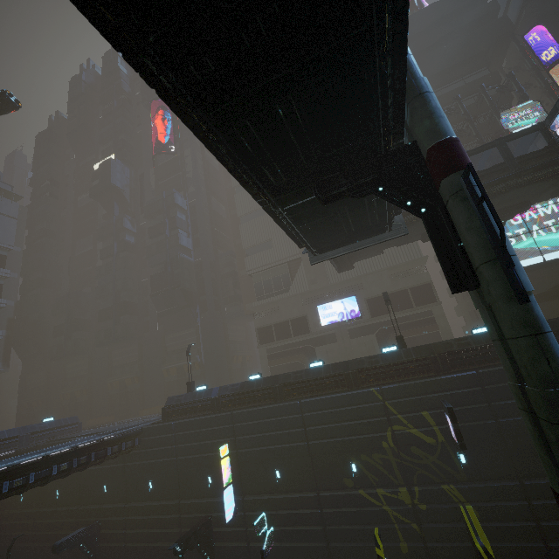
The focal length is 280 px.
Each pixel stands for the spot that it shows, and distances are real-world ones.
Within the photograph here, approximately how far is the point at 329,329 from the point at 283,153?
30.6 metres

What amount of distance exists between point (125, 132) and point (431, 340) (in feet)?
228

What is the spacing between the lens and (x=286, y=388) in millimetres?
22344

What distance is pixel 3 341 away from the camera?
5262cm

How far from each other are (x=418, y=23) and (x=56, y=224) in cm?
7904

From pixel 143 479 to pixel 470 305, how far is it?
130ft

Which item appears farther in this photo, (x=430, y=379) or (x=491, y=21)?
(x=491, y=21)

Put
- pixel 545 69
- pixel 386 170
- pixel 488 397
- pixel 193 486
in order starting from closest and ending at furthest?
pixel 386 170
pixel 488 397
pixel 193 486
pixel 545 69

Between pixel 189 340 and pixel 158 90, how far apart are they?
136 feet

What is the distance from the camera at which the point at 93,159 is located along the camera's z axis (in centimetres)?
6594

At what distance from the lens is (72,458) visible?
20375 mm

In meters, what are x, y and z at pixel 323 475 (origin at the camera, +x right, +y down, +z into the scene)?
(3.09, 13.74, 19.58)

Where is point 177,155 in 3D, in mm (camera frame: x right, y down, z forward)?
(-19967, -24251, 54844)

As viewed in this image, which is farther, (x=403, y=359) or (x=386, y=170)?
(x=403, y=359)

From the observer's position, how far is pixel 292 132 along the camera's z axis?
774 centimetres

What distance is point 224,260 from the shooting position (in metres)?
49.4

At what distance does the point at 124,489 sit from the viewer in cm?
2533

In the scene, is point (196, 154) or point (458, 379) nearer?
point (458, 379)

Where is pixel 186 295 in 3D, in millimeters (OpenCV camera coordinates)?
(-14654, 2546, 44031)

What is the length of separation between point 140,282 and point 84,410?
2434cm

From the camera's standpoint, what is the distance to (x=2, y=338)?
5262 centimetres

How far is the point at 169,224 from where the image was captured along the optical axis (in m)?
47.6

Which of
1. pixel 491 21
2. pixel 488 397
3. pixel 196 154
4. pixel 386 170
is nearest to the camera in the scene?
pixel 386 170
